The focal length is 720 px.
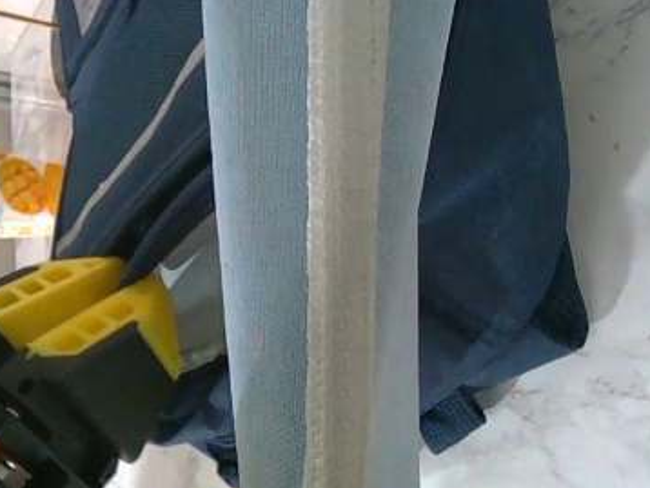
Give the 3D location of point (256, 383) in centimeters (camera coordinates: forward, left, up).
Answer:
(7.2, 0.7, -1.4)

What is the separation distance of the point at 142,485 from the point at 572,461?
1.221 ft

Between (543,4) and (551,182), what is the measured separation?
2.30 inches

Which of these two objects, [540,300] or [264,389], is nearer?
[264,389]

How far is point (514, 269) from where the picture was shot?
24.3cm

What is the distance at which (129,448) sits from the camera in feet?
0.847

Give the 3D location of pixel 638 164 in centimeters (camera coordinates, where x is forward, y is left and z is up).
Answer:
(24.1, -10.3, 2.6)

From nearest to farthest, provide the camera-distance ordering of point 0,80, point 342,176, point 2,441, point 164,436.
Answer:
point 342,176 < point 2,441 < point 164,436 < point 0,80

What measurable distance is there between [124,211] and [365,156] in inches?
9.53

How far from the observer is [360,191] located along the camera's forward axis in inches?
2.72

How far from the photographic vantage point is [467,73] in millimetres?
226

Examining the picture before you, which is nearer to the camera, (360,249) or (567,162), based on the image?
(360,249)

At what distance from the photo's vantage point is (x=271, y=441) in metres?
0.071

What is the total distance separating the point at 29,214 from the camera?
62.9cm

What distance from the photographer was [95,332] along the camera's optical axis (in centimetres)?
25.5

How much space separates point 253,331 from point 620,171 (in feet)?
0.678

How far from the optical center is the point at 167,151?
0.938 feet

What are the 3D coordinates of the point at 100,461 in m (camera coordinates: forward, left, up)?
(0.255, 0.082, -0.079)

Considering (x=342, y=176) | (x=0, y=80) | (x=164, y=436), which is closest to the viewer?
(x=342, y=176)

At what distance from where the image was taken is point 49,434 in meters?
0.236

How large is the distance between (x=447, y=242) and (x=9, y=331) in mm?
160

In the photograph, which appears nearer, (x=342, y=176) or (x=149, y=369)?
(x=342, y=176)
